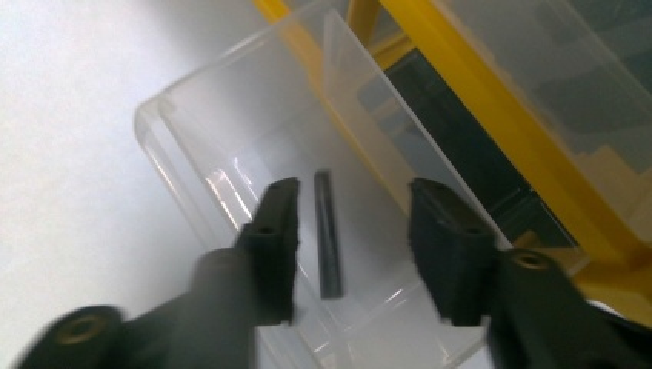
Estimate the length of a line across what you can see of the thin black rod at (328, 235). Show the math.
Physical size ≈ 7.5 cm
Endpoints: (324, 169), (332, 297)
Apparent size = √((332 - 324)² + (297 - 169)²) = 128 px
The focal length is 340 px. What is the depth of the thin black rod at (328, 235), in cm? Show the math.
Distance = focal length × physical size / apparent size = 340 × 7.5 / 128 = 19.9 cm
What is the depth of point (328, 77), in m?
0.195
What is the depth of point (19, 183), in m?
0.197
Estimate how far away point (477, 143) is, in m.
0.201
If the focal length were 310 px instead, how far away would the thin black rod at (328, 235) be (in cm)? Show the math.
Distance = focal length × physical size / apparent size = 310 × 7.5 / 128 = 18.2 cm
